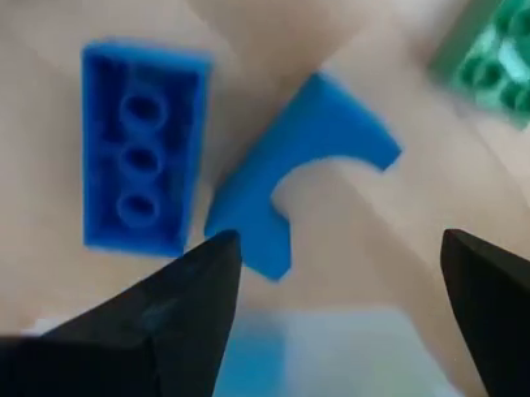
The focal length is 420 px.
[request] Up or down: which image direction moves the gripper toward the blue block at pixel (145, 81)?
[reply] up
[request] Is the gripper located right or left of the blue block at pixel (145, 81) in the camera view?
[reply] right
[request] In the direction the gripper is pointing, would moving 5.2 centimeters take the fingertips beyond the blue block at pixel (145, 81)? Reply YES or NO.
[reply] YES
